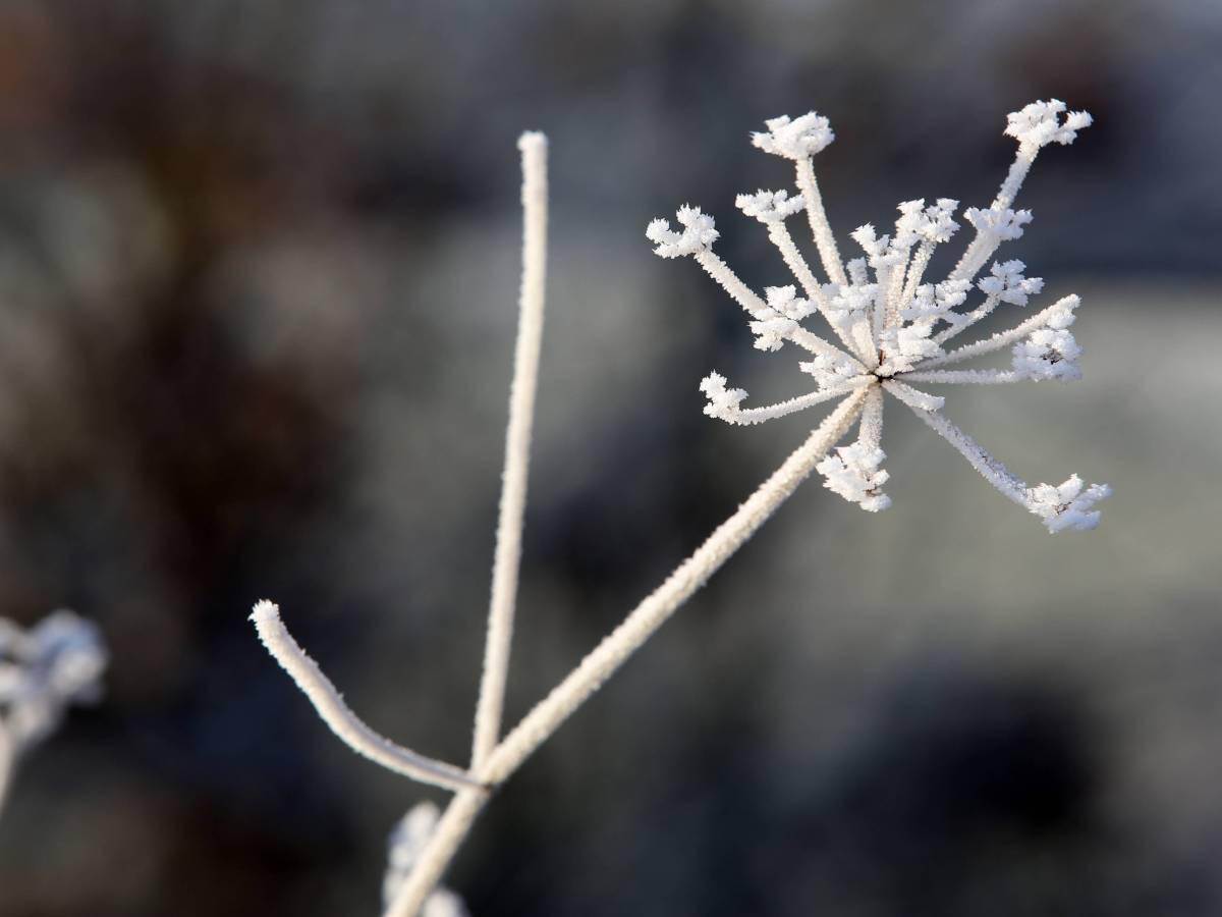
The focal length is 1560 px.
Query: Teleop here, how wide is the thin side branch @ [514, 450] so I can set the jaws?
Result: 0.3 cm
Query: The thin side branch @ [514, 450] is how far from the slender curved branch @ [343, 713]?
A) 3.7 cm
B) 2.0 cm
Result: A
Query: How long do you think the thin side branch @ [514, 450] is?
A) 3.7 cm
B) 32.4 cm
C) 7.6 cm
D) 15.7 cm
Result: C
Query: How much is the width of the slender curved branch @ [343, 713]?
Result: 0.3 cm
